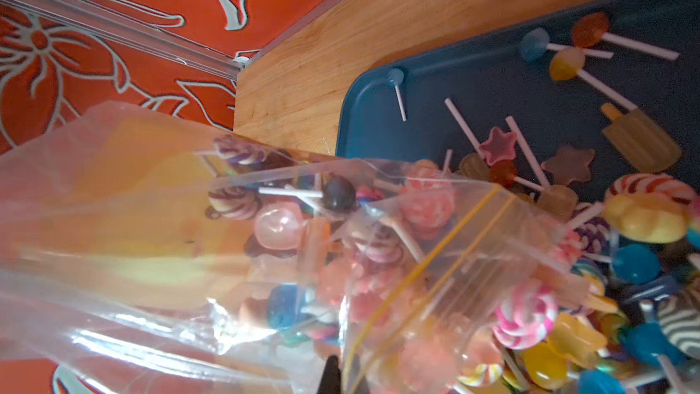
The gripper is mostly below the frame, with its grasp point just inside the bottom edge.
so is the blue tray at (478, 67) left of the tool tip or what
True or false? false
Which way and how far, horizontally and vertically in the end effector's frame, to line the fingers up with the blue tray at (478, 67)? It's 0.088m to the right and 0.080m up.
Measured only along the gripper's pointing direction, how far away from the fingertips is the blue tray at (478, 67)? Still 0.146m.
